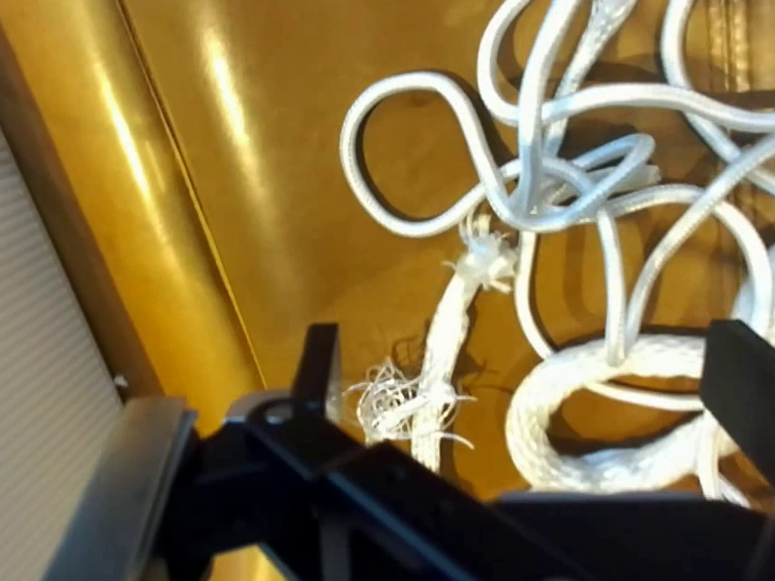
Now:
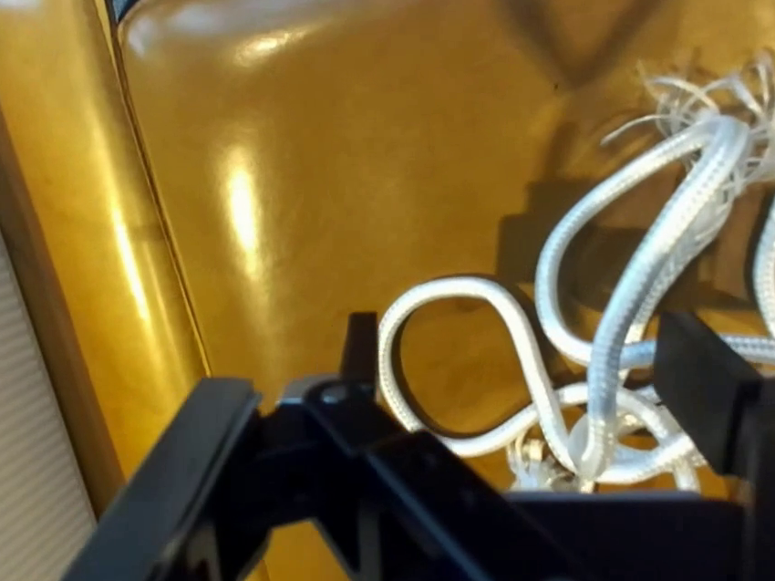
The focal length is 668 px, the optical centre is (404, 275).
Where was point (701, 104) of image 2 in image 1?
out of view
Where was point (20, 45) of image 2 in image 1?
out of view
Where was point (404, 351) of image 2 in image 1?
[367, 146]
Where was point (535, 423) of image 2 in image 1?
[483, 198]
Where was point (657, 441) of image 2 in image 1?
[583, 201]
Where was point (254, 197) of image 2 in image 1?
[221, 11]
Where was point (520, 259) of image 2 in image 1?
[464, 51]
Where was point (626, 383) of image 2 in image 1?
[558, 156]
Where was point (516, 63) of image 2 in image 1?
out of view
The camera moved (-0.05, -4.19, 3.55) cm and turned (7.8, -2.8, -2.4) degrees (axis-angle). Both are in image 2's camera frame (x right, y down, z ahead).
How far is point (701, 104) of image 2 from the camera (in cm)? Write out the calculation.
In image 1: out of view, so can't triangulate
Depth ≈ 18.6 cm
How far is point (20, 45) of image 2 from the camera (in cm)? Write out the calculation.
In image 1: out of view, so can't triangulate
Depth ≈ 26.6 cm
